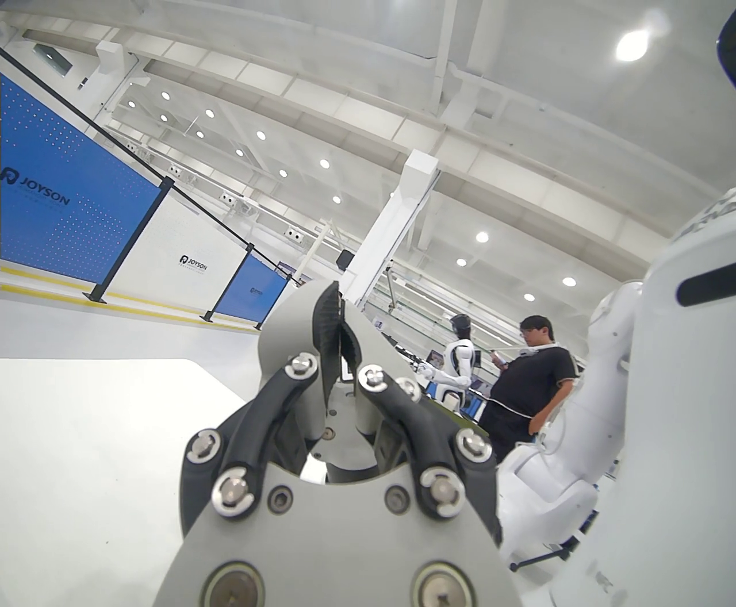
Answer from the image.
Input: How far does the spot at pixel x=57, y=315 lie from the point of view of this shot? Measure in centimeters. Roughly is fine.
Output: The depth is 159 cm.
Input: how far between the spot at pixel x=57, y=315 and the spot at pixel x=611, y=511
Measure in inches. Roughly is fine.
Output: Looks like 97 in.
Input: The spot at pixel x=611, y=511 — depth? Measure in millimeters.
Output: About 196 mm from the camera.
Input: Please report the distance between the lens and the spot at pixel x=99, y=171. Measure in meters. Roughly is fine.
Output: The spot at pixel x=99, y=171 sits about 1.73 m away.
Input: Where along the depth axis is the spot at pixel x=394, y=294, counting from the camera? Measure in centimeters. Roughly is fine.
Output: Approximately 726 cm.
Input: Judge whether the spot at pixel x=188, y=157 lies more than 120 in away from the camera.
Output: Yes
